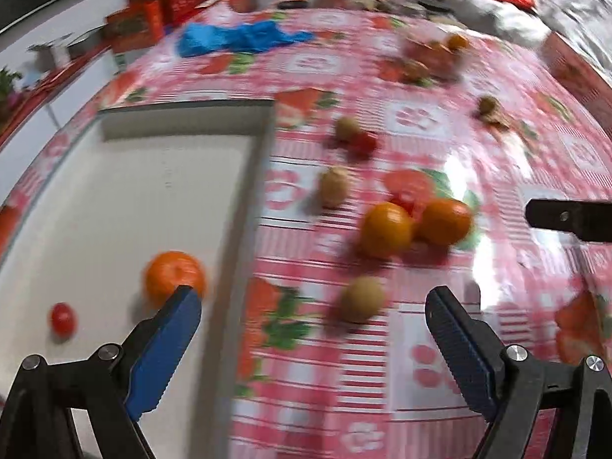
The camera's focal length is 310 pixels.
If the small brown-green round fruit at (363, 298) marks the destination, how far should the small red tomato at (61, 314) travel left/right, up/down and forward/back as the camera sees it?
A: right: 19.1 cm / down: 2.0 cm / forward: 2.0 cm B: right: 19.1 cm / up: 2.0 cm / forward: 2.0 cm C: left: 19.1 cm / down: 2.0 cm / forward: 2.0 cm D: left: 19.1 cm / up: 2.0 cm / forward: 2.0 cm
B
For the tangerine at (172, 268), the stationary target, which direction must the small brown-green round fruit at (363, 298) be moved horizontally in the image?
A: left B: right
A
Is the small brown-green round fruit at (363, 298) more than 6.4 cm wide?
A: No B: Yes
A
